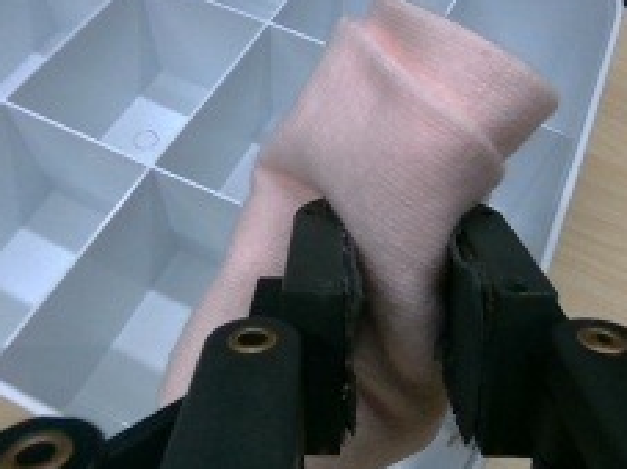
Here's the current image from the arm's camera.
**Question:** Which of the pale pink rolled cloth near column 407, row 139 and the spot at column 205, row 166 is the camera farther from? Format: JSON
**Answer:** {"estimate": "spot at column 205, row 166"}

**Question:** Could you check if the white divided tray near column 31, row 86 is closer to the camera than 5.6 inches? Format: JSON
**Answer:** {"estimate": false}

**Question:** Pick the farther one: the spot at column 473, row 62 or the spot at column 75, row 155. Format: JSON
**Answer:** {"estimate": "spot at column 75, row 155"}

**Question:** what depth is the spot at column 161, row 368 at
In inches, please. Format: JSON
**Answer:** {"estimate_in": 8.8}

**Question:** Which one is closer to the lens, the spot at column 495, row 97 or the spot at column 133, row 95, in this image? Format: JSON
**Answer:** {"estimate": "spot at column 495, row 97"}

